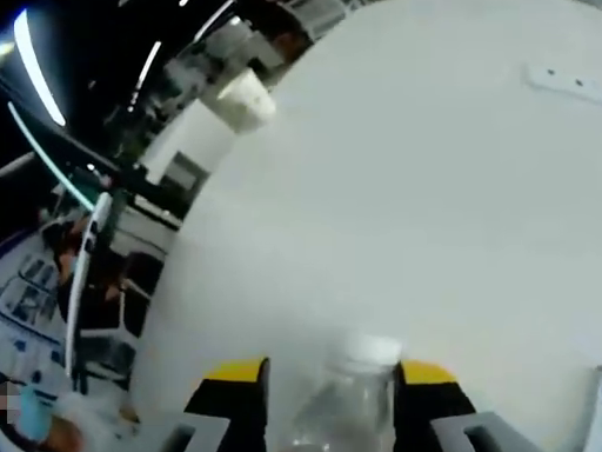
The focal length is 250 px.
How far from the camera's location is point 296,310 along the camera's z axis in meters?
0.174

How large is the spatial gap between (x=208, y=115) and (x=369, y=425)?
193.0cm

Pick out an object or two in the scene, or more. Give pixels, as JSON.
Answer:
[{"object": "white cap", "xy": [369, 349]}]

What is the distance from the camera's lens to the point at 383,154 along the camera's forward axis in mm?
195

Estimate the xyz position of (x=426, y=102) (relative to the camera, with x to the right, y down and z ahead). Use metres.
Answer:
(0.115, -0.122, 0.196)

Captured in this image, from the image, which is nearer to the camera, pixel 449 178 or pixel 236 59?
pixel 449 178

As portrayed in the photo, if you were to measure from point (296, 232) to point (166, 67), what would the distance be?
15.914 feet

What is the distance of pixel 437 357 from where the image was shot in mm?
103

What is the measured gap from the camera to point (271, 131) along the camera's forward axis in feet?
1.166

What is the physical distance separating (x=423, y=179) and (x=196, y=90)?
4826 millimetres

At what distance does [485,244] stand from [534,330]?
5.9cm

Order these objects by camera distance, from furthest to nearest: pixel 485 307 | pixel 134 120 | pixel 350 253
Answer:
pixel 134 120 > pixel 350 253 > pixel 485 307

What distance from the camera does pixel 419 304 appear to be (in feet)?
0.407

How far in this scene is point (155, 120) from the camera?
352.7 centimetres

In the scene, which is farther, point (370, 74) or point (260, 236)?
point (370, 74)

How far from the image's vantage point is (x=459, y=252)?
123mm

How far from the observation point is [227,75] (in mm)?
3828

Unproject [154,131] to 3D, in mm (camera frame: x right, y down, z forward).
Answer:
(-2566, -1689, 3569)
